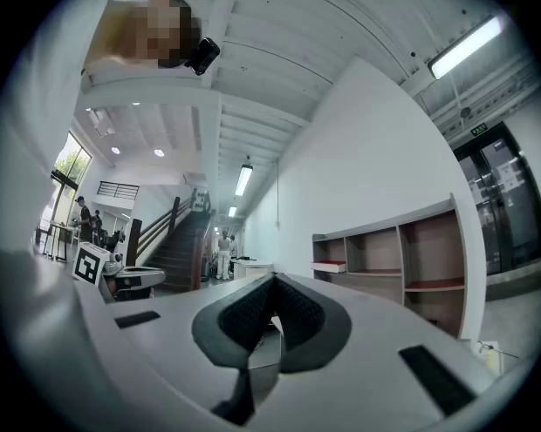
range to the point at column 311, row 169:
136.8 cm
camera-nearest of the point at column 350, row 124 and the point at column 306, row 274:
the point at column 350, row 124
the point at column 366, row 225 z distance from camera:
68.8 cm
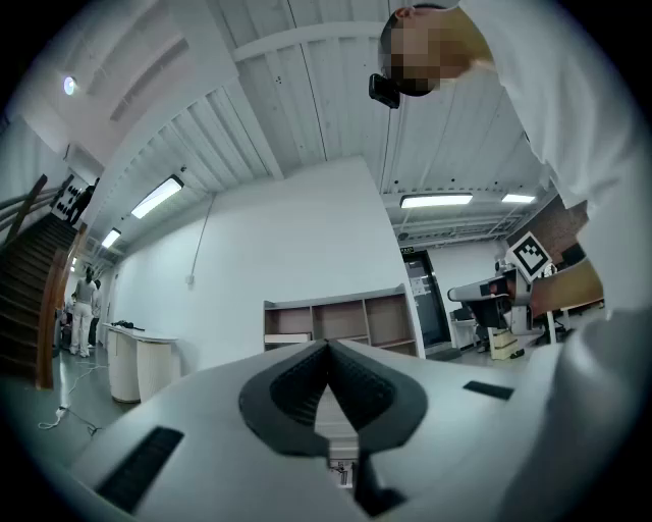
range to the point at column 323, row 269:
111.0 cm
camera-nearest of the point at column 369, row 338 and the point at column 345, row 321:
the point at column 369, row 338
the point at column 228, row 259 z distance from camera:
132.4 cm
